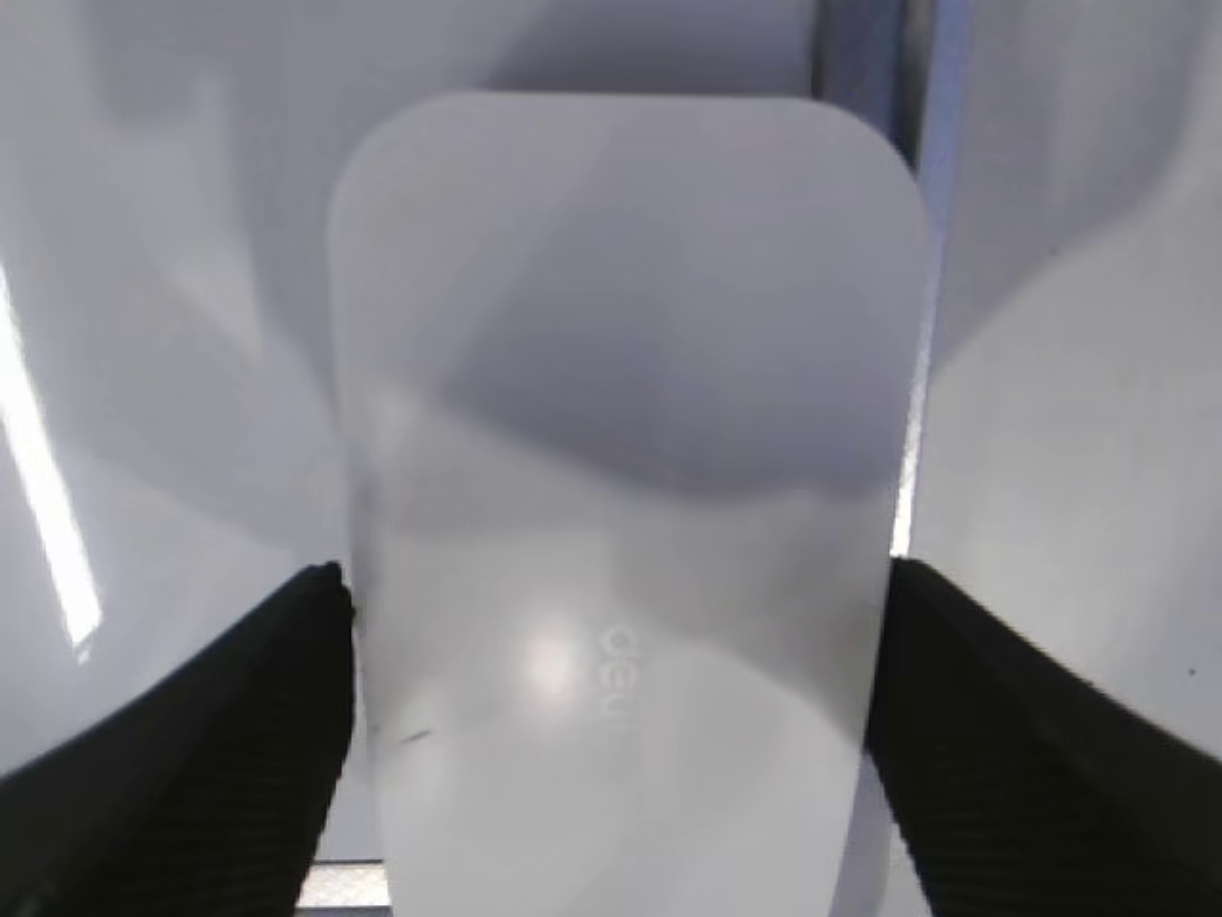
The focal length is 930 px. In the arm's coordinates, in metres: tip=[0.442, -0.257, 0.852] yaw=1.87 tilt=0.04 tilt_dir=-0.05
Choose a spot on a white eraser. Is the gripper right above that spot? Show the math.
White eraser: pixel (621, 480)
Spot straight below the gripper: (606, 620)
Error right in the picture ≈ 0.001 m
Error up in the picture ≈ 0.026 m
Picture right, in the arm's axes = (cos(yaw), sin(yaw)) = (cos(1.87), sin(1.87)) = (-0.295, 0.956)
Picture up, in the arm's axes = (-sin(yaw), cos(yaw)) = (-0.956, -0.295)
Move = error right × picture right + error up × picture up = 0.001 × (-0.295, 0.956) + 0.026 × (-0.956, -0.295) = (-0.025, -0.007) m
Goal = tip + move = (0.442, -0.257) + (-0.025, -0.007) = (0.417, -0.264) m
Length of the move = √((-0.025)² + (-0.007)²) = 0.026 m
Lined up (within 0.02 m)? 0.026 ≥ 0.02, so no
